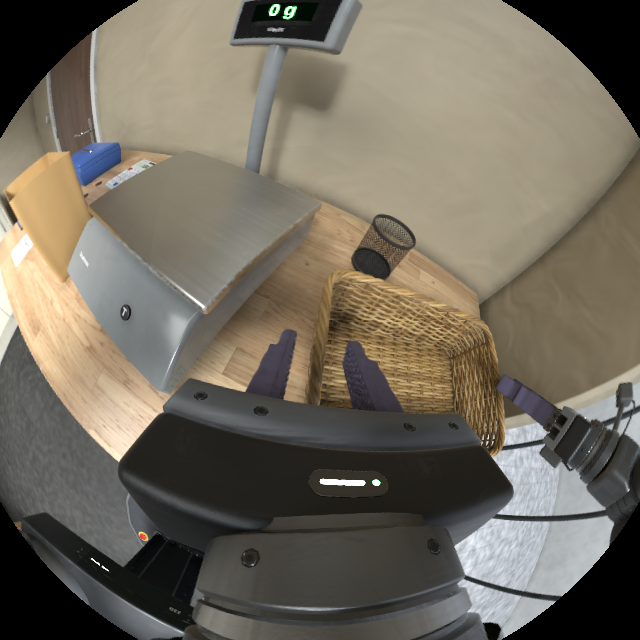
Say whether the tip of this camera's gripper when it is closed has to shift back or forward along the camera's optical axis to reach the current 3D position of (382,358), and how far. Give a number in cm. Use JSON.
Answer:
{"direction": "forward", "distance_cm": 13.1}

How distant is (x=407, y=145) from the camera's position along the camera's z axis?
0.310m

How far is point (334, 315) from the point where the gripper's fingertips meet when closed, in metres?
0.130

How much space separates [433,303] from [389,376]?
122 millimetres

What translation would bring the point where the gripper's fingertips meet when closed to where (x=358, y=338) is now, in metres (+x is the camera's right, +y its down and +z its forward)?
(0.056, 0.003, 0.137)

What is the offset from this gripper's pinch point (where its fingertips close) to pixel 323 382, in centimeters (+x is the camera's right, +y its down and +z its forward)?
(0.4, 5.6, 9.0)

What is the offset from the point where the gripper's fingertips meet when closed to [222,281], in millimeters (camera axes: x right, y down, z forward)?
(-90, -59, 5)

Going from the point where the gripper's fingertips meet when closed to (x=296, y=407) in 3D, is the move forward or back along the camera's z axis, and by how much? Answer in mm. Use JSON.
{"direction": "back", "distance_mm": 115}

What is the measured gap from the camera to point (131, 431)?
0.574 feet

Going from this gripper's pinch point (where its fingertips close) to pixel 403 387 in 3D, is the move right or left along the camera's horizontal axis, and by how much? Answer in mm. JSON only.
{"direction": "right", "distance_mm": 125}

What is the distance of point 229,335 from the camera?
27.3cm

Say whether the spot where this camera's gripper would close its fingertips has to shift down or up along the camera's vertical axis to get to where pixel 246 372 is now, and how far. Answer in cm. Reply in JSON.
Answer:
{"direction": "down", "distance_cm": 4.1}

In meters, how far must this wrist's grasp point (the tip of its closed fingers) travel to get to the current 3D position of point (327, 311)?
0.045

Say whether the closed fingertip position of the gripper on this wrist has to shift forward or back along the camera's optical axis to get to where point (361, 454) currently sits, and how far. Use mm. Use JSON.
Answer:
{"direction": "back", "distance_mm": 132}

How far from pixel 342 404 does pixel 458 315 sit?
21.1 cm

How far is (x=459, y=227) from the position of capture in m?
0.401

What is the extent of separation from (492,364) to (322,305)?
28.6 cm

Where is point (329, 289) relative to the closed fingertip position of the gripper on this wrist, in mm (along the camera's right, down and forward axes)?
(10, -56, 45)

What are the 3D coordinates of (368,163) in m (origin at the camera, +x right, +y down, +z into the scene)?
(0.100, -0.323, 0.371)

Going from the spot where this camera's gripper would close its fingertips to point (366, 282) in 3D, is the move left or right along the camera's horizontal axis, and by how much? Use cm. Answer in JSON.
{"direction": "right", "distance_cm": 5.5}
